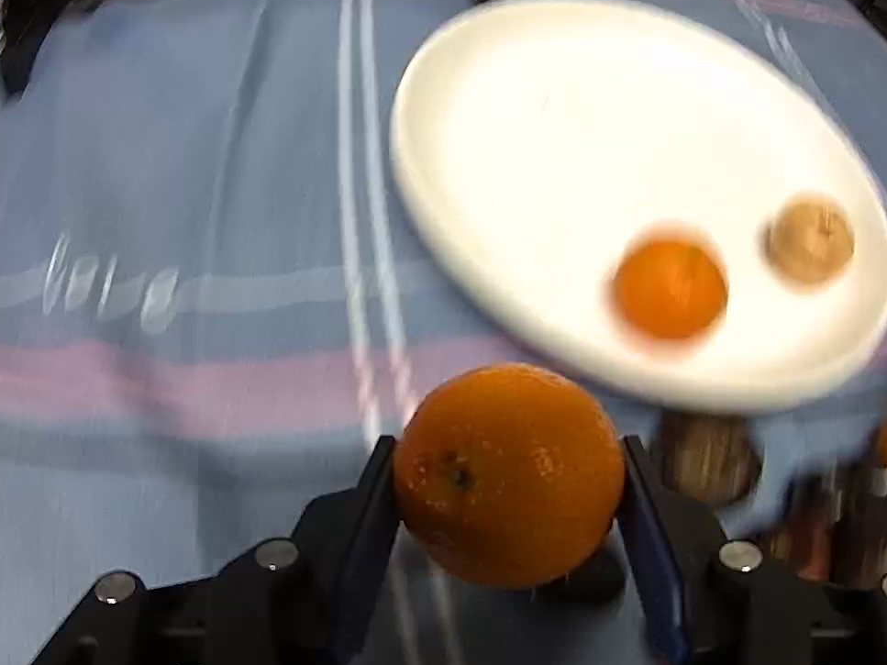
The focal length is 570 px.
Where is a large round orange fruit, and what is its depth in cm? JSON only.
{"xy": [509, 475], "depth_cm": 9.4}
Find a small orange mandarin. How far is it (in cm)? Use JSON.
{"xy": [672, 287], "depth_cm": 19.4}
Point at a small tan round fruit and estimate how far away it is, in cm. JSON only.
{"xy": [812, 244], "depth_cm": 23.0}
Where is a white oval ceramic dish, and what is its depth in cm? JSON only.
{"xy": [535, 108], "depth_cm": 28.1}
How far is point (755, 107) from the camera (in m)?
0.306
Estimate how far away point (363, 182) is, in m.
0.243
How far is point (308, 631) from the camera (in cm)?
6.4
